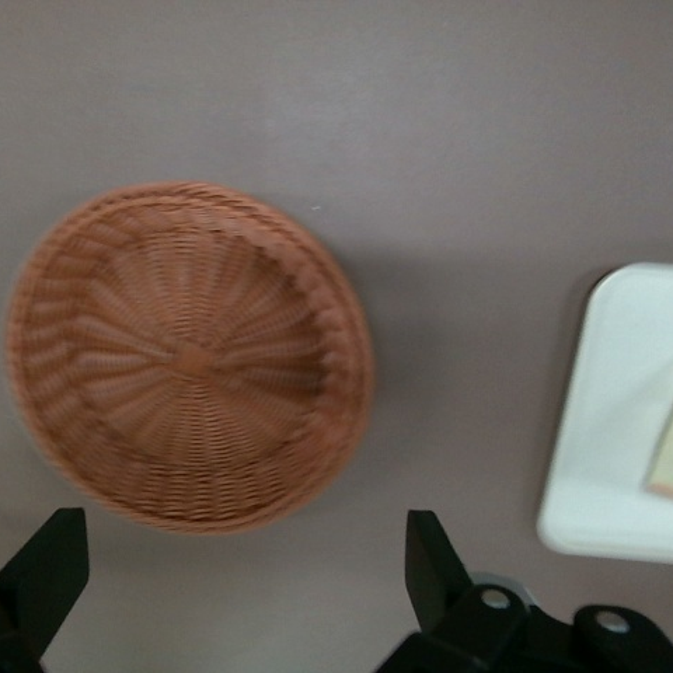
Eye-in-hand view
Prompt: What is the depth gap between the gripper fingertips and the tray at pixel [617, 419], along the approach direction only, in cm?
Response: Approximately 29.8 centimetres

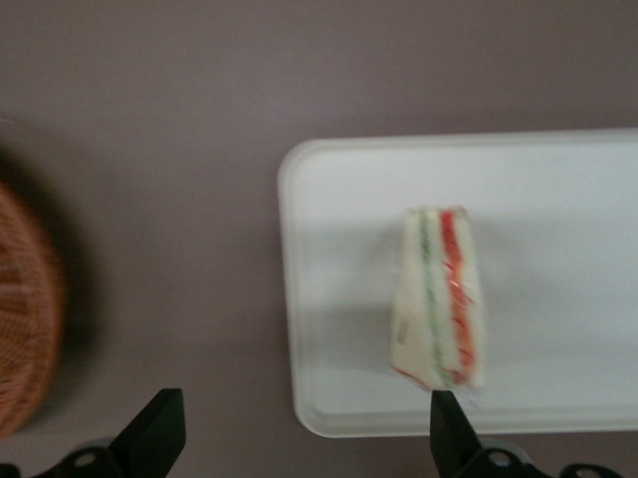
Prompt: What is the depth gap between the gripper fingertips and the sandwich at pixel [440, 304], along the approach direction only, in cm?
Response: Approximately 13.2 centimetres

